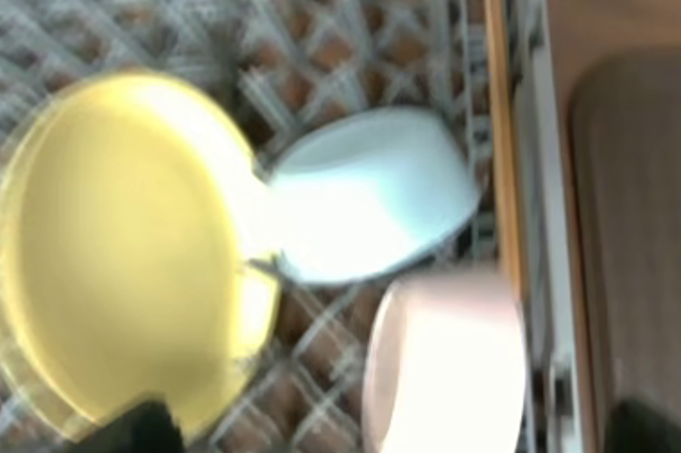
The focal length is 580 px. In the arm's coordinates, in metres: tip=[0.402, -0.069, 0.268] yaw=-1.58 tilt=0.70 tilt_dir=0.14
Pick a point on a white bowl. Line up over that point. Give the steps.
White bowl: pixel (450, 384)
Going straight down, the gripper lands at: (426, 388)
Error right in the picture ≈ 0.010 m
Error up in the picture ≈ 0.002 m
Picture right, in the arm's axes = (cos(yaw), sin(yaw)) = (cos(-1.58), sin(-1.58)) = (-0.009, -1.000)
Picture up, in the arm's axes = (-sin(yaw), cos(yaw)) = (1.000, -0.009)
Move = error right × picture right + error up × picture up = 0.010 × (-0.009, -1.000) + 0.002 × (1.000, -0.009) = (0.002, -0.010) m
New position = tip + move = (0.402, -0.069) + (0.002, -0.010) = (0.404, -0.079) m
Length of the move = √(0.002² + (-0.010)²) = 0.010 m
Already lined up (within 0.02 m)? 0.010 < 0.02, so yes
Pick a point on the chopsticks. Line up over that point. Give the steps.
Chopsticks: pixel (499, 115)
Going straight down, the gripper lands at: (426, 388)
Error right in the picture ≈ 0.040 m
Error up in the picture ≈ 0.149 m
Picture right, in the arm's axes = (cos(yaw), sin(yaw)) = (cos(-1.58), sin(-1.58)) = (-0.009, -1.000)
Picture up, in the arm's axes = (-sin(yaw), cos(yaw)) = (1.000, -0.009)
Move = error right × picture right + error up × picture up = 0.040 × (-0.009, -1.000) + 0.149 × (1.000, -0.009) = (0.149, -0.041) m
New position = tip + move = (0.402, -0.069) + (0.149, -0.041) = (0.551, -0.110) m
Length of the move = √(0.149² + (-0.041)²) = 0.155 m
Already lined up (within 0.02 m)? 0.155 ≥ 0.02, so no
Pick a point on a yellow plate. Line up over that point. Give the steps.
Yellow plate: pixel (129, 249)
Going straight down, the gripper lands at: (426, 388)
Error right in the picture ≈ -0.154 m
Error up in the picture ≈ 0.066 m
Picture right, in the arm's axes = (cos(yaw), sin(yaw)) = (cos(-1.58), sin(-1.58)) = (-0.009, -1.000)
Picture up, in the arm's axes = (-sin(yaw), cos(yaw)) = (1.000, -0.009)
Move = error right × picture right + error up × picture up = -0.154 × (-0.009, -1.000) + 0.066 × (1.000, -0.009) = (0.067, 0.153) m
New position = tip + move = (0.402, -0.069) + (0.067, 0.153) = (0.469, 0.084) m
Length of the move = √(0.067² + 0.153²) = 0.167 m
Already lined up (within 0.02 m)? 0.167 ≥ 0.02, so no
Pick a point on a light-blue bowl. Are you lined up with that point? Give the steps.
Light-blue bowl: pixel (370, 196)
Going straight down, the gripper lands at: (426, 388)
Error right in the picture ≈ -0.027 m
Error up in the picture ≈ 0.087 m
Picture right, in the arm's axes = (cos(yaw), sin(yaw)) = (cos(-1.58), sin(-1.58)) = (-0.009, -1.000)
Picture up, in the arm's axes = (-sin(yaw), cos(yaw)) = (1.000, -0.009)
Move = error right × picture right + error up × picture up = -0.027 × (-0.009, -1.000) + 0.087 × (1.000, -0.009) = (0.087, 0.026) m
New position = tip + move = (0.402, -0.069) + (0.087, 0.026) = (0.489, -0.043) m
Length of the move = √(0.087² + 0.026²) = 0.091 m
Lined up (within 0.02 m)? 0.091 ≥ 0.02, so no
